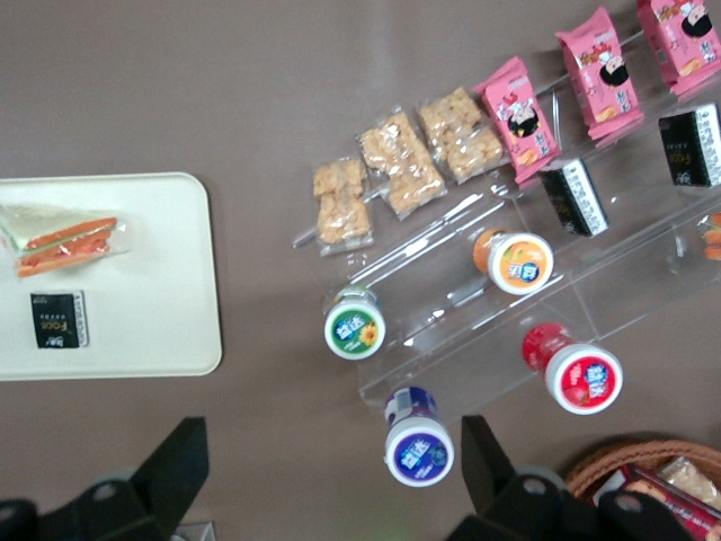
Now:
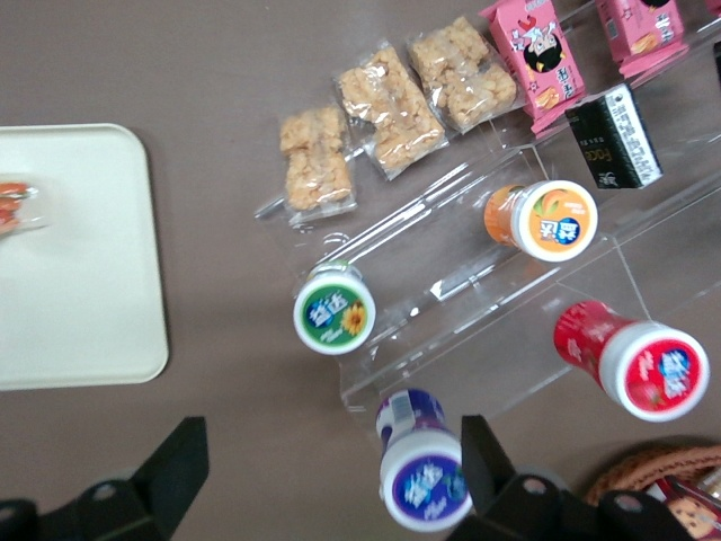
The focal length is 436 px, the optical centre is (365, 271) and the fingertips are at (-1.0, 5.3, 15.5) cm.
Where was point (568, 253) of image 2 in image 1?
[530, 288]
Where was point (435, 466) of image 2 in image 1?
[424, 441]
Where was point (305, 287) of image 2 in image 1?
[333, 311]
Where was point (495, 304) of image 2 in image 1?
[478, 323]
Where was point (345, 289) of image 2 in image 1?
[362, 312]
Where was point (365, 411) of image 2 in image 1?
[377, 402]
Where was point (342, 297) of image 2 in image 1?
[361, 318]
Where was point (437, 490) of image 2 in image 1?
[425, 458]
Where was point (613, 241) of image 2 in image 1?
[568, 278]
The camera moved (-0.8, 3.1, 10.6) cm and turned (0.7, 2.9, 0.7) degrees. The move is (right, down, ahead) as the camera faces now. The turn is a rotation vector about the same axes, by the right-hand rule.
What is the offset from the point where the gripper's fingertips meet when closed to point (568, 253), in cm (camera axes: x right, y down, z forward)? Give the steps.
Match in image 1: (530, 288)
Lens distortion: small
With the camera's turn undone = (530, 288) rotated by (-0.7, -2.9, -0.7) degrees = (506, 291)
Disparity in x = 506 - 568 = -62 px
Pixels from centre = 506 - 365 = 141 px
Depth = (focal length · move right - pixels from centre · move ahead) / disparity = (436 · (-0.8) - 141 · 10.6) / (-62) = (-348.8 - 1494.6) / (-62) = -1843.4 / (-62) = 29.7 cm
Right of the camera = (x - centre x) · depth / focal length = (568 - 365) · 29.7 / 436 = 13.8 cm
Down from the camera = (y - centre y) · depth / focal length = (253 - 271) · 29.7 / 436 = -1.2 cm
From the fingertips = (right, down, depth) - fingertips = (13.8, -1.2, 29.7) - (-1.0, 5.3, 15.5) = (14.8, -6.5, 14.2) cm
Between the fingers? no
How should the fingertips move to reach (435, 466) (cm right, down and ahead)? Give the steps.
Match in image 1: (424, 441)
Lens distortion: small
With the camera's turn undone = (424, 441) rotated by (-0.7, -2.9, -0.7) degrees = (404, 446)
Disparity in x = 404 - 435 = -31 px
Pixels from centre = 404 - 365 = 39 px
Depth = (focal length · move right - pixels from centre · move ahead) / disparity = (436 · (-0.8) - 39 · 10.6) / (-31) = (-348.8 - 413.4) / (-31) = -762.2 / (-31) = 24.6 cm
Right of the camera = (x - centre x) · depth / focal length = (435 - 365) · 24.6 / 436 = 3.9 cm
Down from the camera = (y - centre y) · depth / focal length = (466 - 271) · 24.6 / 436 = 11.0 cm
From the fingertips = (right, down, depth) - fingertips = (3.9, 11.0, 24.6) - (-1.0, 5.3, 15.5) = (4.9, 5.7, 9.1) cm
Between the fingers? no
